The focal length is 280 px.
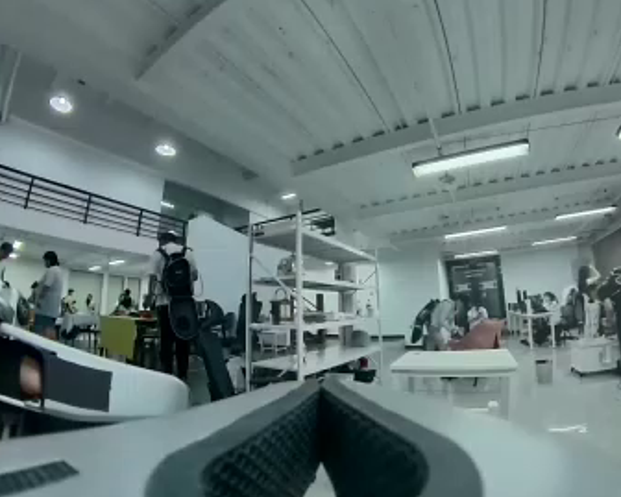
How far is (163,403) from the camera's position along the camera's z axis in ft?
3.586

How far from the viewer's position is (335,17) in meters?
1.545

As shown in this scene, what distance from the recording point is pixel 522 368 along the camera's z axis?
12.115 feet

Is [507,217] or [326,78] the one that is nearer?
[326,78]

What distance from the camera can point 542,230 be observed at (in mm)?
4873

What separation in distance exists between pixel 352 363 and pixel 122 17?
4688 mm

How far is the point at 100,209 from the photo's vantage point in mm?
6353

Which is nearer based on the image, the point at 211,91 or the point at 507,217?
the point at 211,91

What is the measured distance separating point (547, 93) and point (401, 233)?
4.137m

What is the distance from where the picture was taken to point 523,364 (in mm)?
3882

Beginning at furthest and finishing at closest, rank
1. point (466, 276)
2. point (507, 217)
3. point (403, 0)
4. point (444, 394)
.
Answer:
point (466, 276) → point (507, 217) → point (444, 394) → point (403, 0)

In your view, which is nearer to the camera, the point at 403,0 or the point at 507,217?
the point at 403,0

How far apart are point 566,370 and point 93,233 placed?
10.243m

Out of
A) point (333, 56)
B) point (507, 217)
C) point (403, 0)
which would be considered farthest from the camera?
point (507, 217)

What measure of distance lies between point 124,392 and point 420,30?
9.161 feet

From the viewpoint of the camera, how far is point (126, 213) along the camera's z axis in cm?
699.1

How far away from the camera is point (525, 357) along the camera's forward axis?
14.218ft

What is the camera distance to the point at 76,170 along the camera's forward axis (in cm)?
564.3

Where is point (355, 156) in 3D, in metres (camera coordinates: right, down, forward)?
(0.494, -1.015, 2.922)

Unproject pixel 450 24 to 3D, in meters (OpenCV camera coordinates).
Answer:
(0.979, -1.587, 1.506)

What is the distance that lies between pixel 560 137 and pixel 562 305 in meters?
4.196

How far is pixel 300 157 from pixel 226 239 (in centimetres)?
499.2

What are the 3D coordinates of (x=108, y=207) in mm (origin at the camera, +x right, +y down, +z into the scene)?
(-5419, -1062, 6485)
